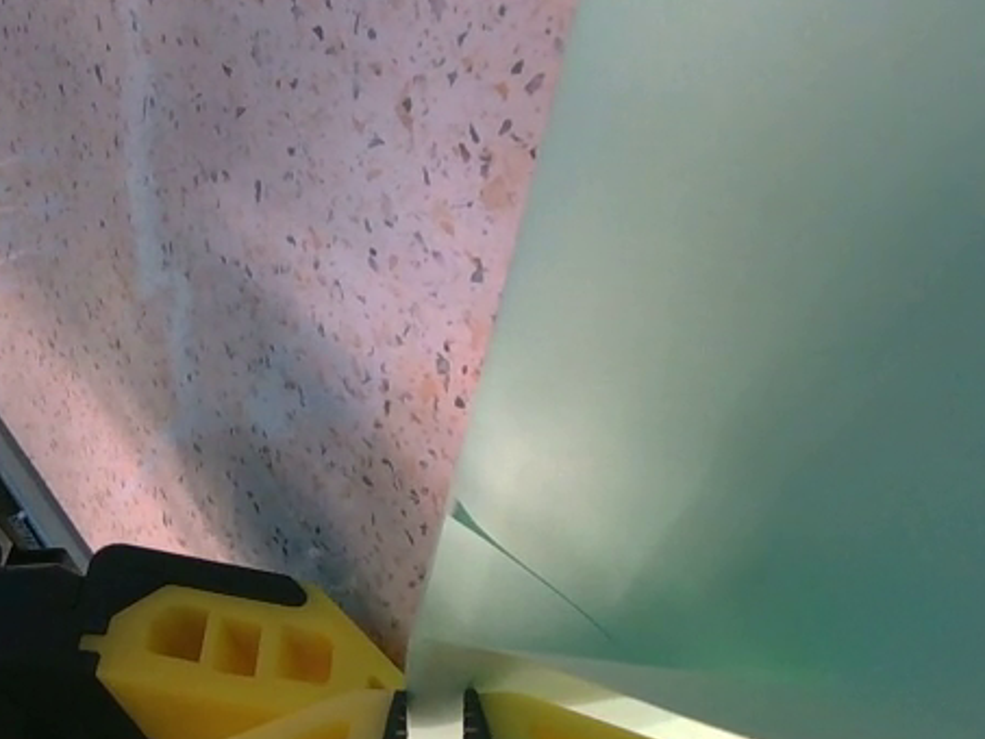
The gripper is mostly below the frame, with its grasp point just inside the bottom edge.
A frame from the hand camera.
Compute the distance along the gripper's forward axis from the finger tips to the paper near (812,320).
0.009m in the pointing direction.
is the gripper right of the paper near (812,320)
no
